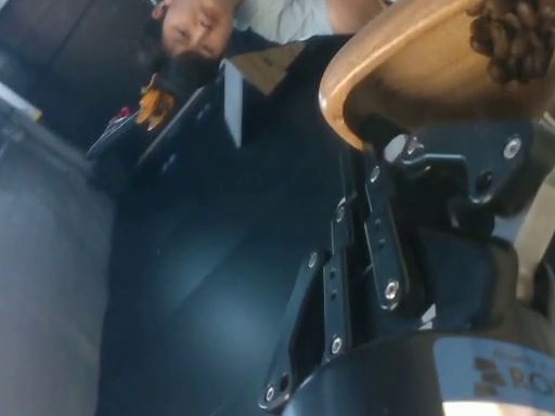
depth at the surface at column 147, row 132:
4.0 m.
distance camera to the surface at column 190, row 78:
1.8 m.
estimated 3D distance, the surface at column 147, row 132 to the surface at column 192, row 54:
2.4 m.
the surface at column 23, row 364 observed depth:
2.5 m.
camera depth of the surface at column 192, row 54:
1.7 m.
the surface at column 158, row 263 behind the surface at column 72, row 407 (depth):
0.5 m.
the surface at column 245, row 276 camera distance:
2.4 m.
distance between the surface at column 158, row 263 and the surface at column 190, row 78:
1.5 m.
